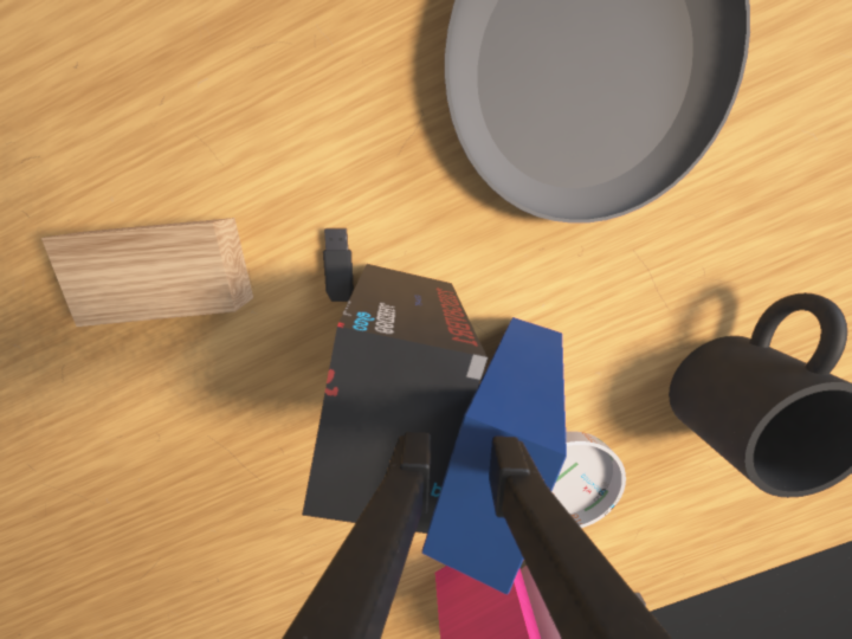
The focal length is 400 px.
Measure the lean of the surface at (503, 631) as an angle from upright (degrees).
0

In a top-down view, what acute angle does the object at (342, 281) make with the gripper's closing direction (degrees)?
88

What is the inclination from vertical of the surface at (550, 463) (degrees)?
69

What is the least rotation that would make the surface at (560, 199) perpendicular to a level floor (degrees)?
62

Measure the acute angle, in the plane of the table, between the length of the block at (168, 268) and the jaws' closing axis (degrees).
7

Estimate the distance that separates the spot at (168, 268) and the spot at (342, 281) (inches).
3

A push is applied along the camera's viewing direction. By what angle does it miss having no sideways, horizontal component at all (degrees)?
19

